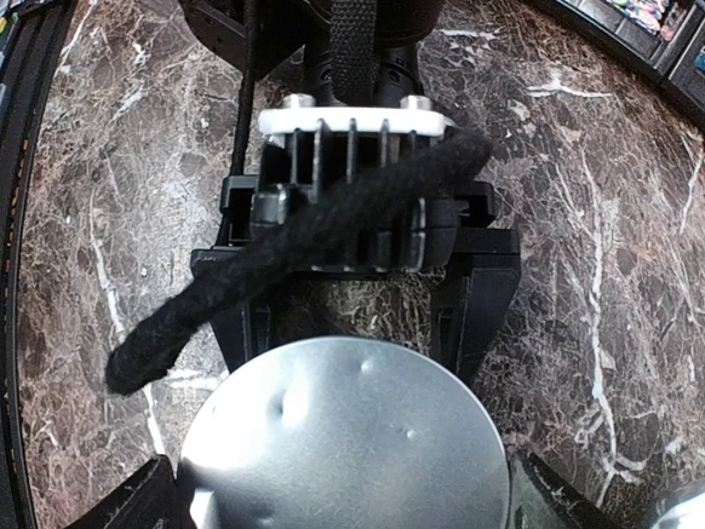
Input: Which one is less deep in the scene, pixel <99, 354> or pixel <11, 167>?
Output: Pixel <99, 354>.
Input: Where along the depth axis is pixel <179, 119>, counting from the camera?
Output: 233 millimeters.
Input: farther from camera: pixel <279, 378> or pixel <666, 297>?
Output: Pixel <666, 297>.
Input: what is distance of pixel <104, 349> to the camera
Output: 194 millimeters.
